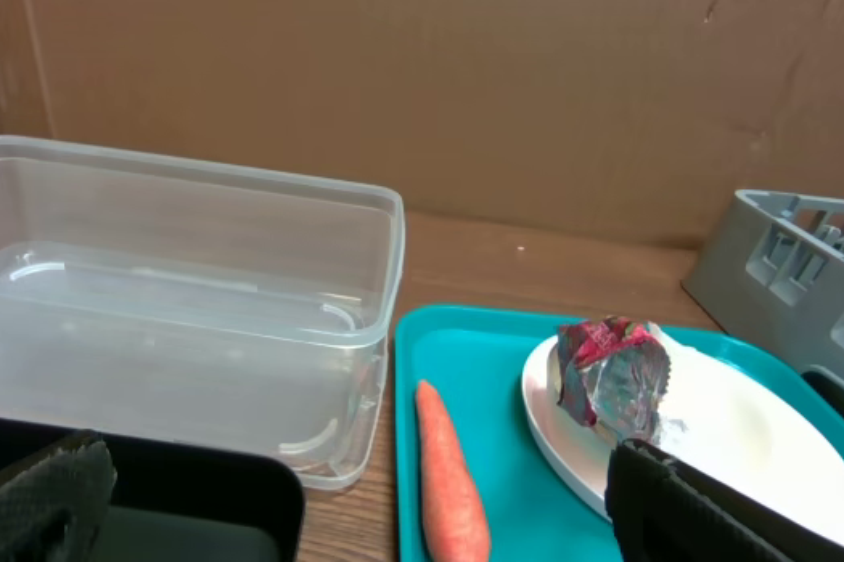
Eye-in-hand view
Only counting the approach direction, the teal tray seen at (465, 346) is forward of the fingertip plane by 26 cm.
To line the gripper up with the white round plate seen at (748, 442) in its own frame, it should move 23 cm right and 16 cm down.
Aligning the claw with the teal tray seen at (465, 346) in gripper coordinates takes 8 cm right and 15 cm down.
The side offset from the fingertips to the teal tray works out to 8 cm right.
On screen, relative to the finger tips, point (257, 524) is lower.
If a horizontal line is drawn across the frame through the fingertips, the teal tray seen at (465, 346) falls above it.
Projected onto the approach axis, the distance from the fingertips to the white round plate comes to 16 cm.
